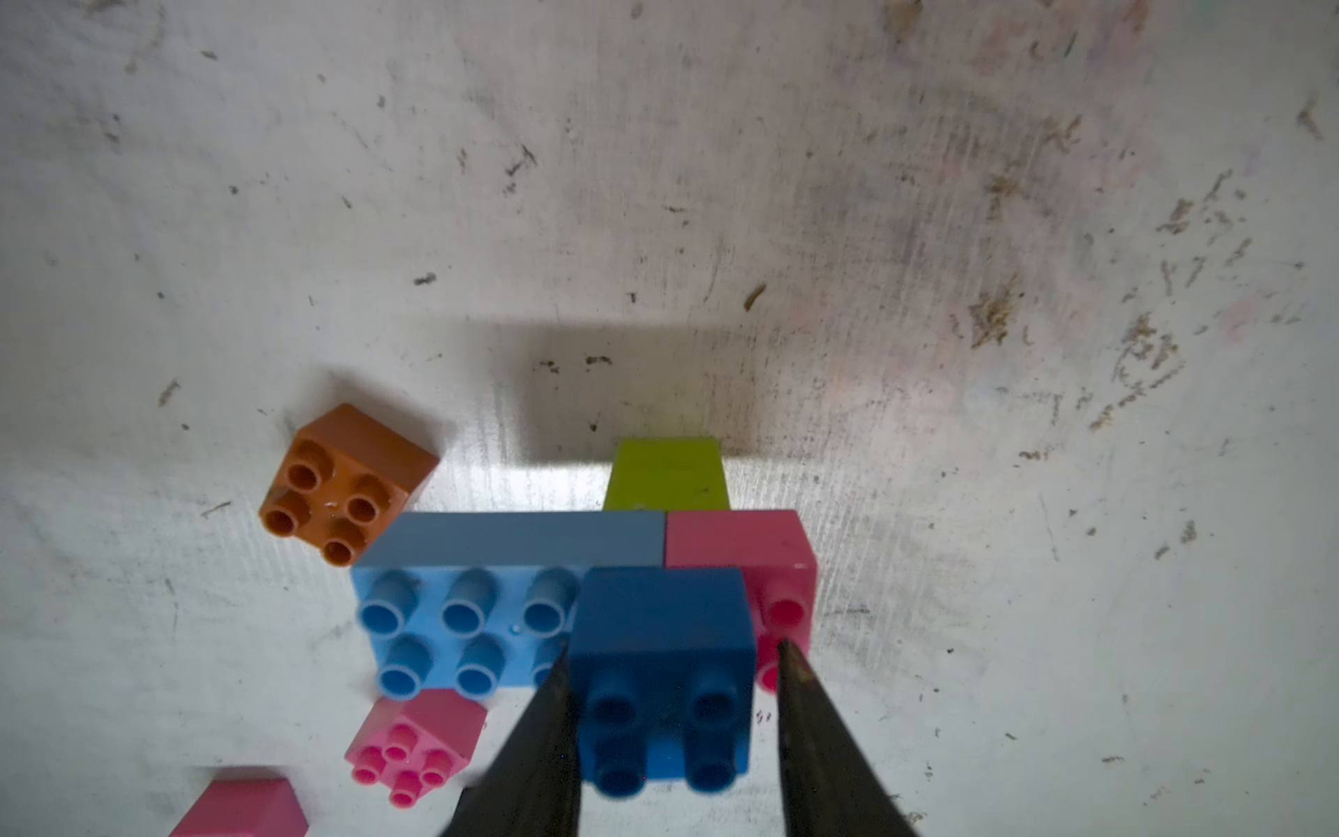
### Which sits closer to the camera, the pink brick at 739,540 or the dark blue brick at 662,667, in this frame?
the dark blue brick

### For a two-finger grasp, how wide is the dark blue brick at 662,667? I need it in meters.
0.030 meters

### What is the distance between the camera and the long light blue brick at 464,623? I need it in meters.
0.095 meters

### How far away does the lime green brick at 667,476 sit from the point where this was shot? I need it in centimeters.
13.0 centimeters

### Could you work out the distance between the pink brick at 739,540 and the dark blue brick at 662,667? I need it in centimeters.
3.0 centimeters

